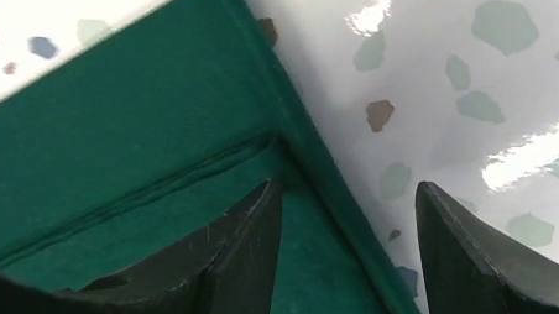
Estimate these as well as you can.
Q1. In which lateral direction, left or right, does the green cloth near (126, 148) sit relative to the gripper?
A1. left

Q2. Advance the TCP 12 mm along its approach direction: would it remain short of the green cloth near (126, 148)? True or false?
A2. true

